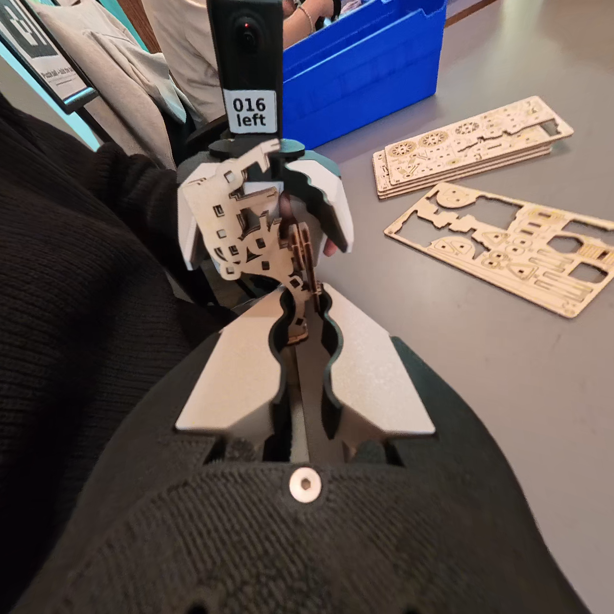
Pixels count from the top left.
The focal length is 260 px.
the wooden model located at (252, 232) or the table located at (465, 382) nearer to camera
wooden model
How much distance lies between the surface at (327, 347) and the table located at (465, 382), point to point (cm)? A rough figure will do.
12
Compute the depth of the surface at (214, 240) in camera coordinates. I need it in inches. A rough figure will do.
4
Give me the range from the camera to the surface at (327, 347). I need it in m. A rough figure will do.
0.11
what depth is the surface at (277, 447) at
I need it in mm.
196
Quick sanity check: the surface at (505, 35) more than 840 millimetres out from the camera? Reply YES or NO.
NO
